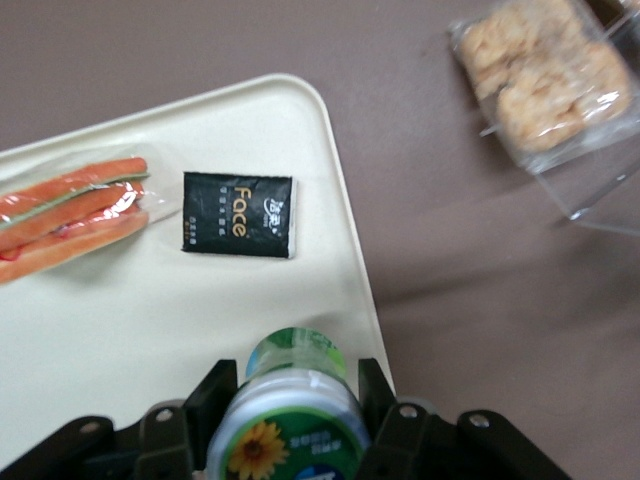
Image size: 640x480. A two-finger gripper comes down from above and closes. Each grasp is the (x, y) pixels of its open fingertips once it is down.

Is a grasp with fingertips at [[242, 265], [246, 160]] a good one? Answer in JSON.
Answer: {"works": true}

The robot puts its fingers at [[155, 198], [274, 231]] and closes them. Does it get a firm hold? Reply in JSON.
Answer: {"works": false, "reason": "finger_hits_object"}

